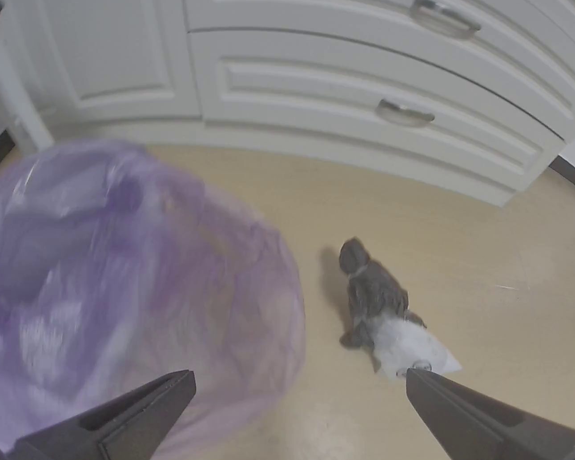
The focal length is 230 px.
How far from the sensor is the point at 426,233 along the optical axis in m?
0.429

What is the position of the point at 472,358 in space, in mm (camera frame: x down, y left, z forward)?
(209, -317, 284)

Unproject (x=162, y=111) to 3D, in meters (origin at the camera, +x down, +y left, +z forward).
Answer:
(-0.266, 0.273, 0.453)

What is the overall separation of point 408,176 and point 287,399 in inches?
20.76

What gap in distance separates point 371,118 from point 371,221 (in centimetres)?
20.0

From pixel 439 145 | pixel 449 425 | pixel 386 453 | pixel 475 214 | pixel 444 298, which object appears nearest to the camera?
pixel 449 425

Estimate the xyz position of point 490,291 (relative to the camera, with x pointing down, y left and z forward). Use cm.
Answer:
(11.2, -41.5, 36.0)

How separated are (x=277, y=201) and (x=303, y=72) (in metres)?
0.239

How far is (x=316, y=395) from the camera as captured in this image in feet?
0.842

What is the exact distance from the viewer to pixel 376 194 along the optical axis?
18.83 inches

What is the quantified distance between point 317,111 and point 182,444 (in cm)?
57.7

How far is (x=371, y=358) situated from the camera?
28.8 cm

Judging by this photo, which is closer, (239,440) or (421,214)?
(239,440)

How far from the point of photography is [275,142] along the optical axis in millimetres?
502

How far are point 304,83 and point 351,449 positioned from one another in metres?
0.573

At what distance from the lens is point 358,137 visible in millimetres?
451

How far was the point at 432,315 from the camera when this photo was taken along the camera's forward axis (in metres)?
0.329

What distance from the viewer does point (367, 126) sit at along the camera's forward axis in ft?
1.400

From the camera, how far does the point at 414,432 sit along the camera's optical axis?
8.76 inches

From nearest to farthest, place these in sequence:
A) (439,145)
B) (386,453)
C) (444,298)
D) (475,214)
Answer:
(386,453)
(444,298)
(439,145)
(475,214)

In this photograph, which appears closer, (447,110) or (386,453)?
(386,453)

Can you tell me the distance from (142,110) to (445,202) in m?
0.735

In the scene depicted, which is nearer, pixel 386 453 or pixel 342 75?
pixel 386 453
